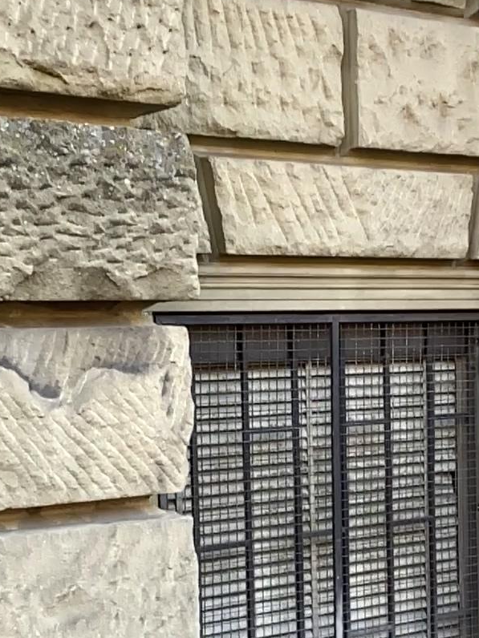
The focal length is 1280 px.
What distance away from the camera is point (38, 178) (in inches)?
122

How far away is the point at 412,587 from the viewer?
4.58m

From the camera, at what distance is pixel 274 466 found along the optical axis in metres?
4.27

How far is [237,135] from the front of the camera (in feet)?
12.8

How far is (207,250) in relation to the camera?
12.4 feet

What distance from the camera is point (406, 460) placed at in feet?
14.9

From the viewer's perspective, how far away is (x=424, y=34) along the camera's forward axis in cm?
434

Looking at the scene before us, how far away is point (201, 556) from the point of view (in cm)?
411

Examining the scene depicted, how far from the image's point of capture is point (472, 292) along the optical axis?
4446 millimetres
